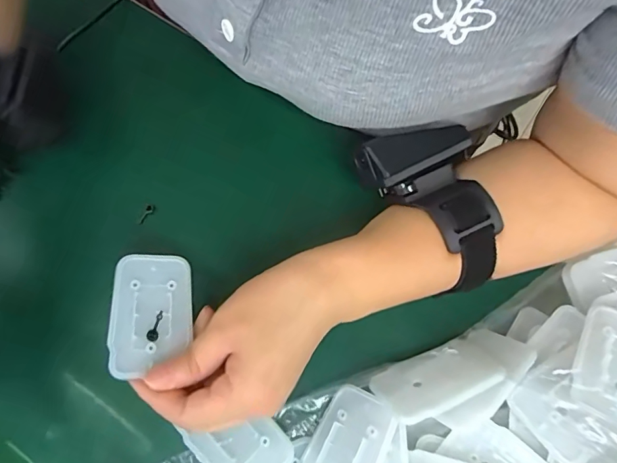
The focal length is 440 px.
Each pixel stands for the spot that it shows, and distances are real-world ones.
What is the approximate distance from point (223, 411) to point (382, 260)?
0.362ft

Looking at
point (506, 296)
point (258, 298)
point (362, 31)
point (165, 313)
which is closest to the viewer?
point (362, 31)

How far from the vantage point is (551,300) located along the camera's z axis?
291 mm

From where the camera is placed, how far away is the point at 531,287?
0.290m

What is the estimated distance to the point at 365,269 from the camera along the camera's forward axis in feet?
0.751

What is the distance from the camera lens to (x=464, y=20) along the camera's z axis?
184 mm

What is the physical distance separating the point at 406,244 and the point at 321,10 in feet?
0.401

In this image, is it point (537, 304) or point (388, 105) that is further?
point (537, 304)

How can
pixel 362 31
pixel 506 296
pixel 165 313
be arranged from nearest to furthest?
pixel 362 31 → pixel 165 313 → pixel 506 296

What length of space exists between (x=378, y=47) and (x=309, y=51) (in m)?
0.035

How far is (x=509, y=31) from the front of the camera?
0.182 m

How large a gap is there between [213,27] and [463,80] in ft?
0.436

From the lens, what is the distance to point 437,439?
9.85 inches

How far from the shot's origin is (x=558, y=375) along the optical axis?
0.255 m

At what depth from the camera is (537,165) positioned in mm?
264

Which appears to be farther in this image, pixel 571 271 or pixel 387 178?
pixel 571 271

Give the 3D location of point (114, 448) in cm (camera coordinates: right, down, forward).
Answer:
(-11.8, 13.2, 25.6)

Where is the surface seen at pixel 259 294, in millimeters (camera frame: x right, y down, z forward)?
(-26, 33, 224)

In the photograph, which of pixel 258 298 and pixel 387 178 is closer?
pixel 258 298

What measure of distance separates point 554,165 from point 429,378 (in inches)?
5.52

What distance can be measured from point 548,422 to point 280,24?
0.243 metres

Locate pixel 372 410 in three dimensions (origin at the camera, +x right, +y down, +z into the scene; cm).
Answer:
(3.6, 10.2, 25.4)

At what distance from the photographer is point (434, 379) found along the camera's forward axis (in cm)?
25.8
